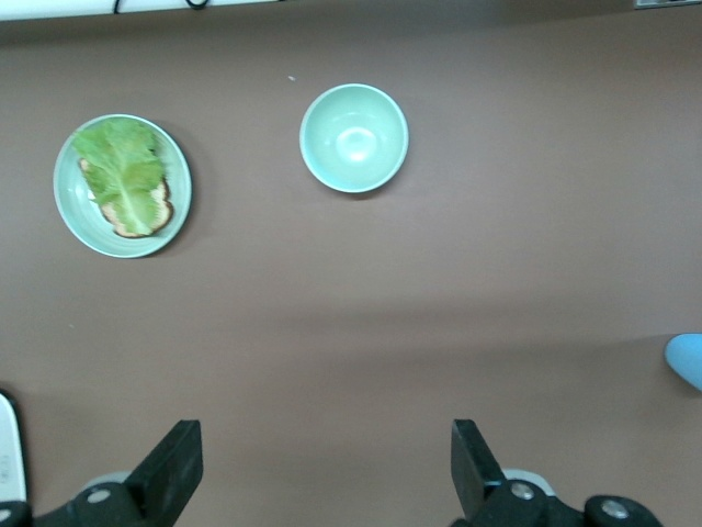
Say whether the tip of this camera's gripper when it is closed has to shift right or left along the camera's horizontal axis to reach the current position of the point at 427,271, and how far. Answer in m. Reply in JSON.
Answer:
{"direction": "right", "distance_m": 0.112}

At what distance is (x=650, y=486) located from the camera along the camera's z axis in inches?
23.67

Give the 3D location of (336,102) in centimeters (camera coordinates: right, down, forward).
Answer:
(-2.3, -21.3, 54.6)

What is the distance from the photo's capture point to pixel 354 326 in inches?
24.04

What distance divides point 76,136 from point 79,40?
0.146 meters

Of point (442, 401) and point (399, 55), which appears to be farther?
point (442, 401)

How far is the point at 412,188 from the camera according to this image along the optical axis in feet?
1.923

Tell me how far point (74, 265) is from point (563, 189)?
0.713 meters

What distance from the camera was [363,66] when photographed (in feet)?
1.887

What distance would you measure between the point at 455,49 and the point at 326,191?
0.839 ft

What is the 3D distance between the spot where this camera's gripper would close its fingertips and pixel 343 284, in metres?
0.444

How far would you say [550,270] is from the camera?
0.583 m

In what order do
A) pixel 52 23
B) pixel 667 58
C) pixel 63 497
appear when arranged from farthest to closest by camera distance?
pixel 63 497, pixel 52 23, pixel 667 58

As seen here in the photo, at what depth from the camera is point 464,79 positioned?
1.861 feet

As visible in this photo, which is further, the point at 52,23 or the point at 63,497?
the point at 63,497

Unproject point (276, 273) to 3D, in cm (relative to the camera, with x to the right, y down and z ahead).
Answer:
(-11.1, 0.8, 61.2)

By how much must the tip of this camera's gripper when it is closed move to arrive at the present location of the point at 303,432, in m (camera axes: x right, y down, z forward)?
(-0.066, 0.181, 0.467)

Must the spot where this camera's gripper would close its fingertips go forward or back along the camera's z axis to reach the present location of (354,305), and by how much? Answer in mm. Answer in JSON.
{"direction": "forward", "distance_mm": 444}

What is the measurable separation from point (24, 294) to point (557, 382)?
0.801m

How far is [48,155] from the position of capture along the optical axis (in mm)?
619

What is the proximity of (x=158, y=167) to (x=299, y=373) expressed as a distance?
0.355 meters

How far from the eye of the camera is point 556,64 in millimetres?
557

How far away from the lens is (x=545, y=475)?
611 mm

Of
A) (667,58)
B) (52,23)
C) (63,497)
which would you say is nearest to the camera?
(667,58)

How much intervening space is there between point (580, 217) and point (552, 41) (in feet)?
0.774

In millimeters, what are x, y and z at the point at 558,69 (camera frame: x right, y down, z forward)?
(270, -263, 557)

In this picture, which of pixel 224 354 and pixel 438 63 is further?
pixel 224 354
